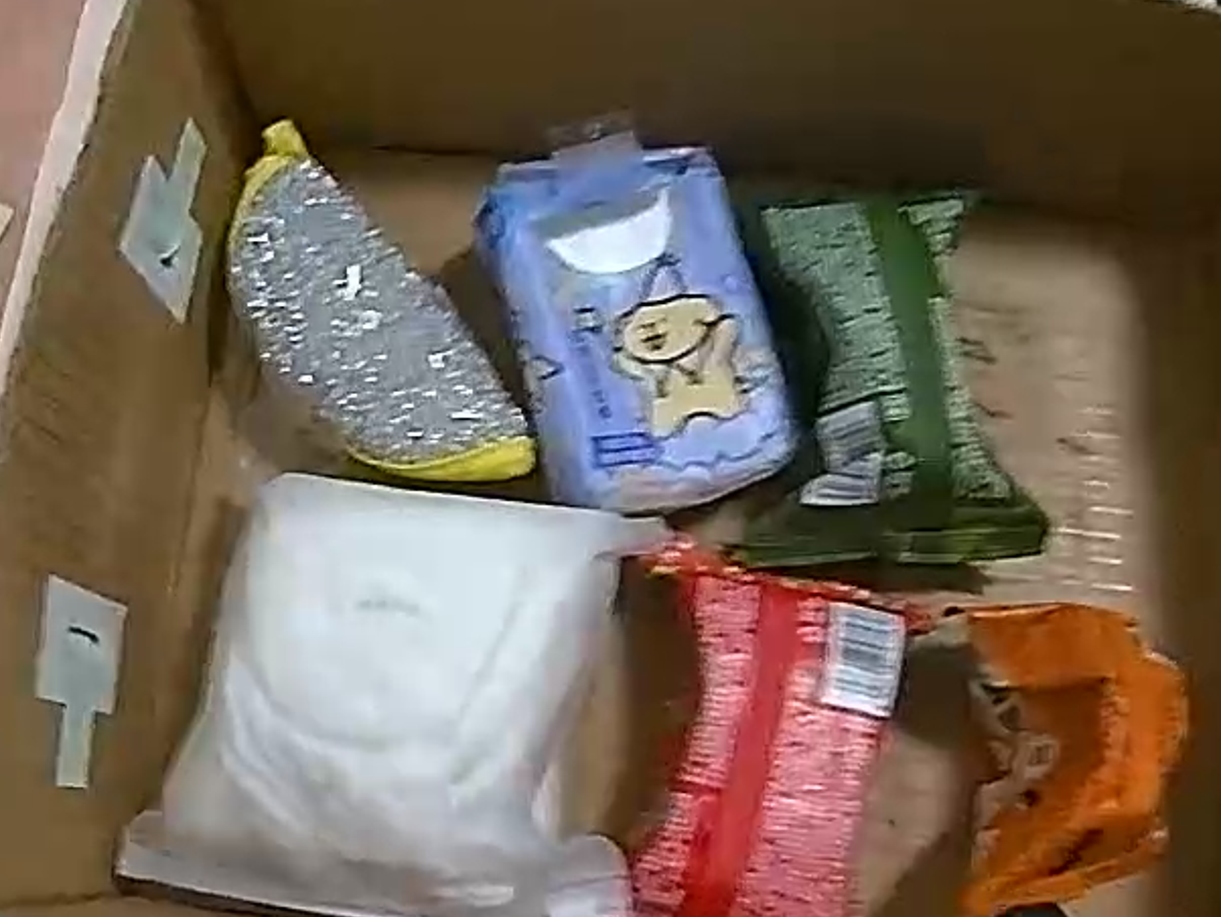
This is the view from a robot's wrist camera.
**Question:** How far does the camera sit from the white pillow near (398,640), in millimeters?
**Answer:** 280 mm

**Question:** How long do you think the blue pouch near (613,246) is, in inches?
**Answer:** 4.0 in

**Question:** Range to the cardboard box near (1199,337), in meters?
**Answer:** 0.339 m

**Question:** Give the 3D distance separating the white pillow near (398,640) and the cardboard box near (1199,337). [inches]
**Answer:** 10.7 in

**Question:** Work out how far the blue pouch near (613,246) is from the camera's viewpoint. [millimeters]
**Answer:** 331 mm

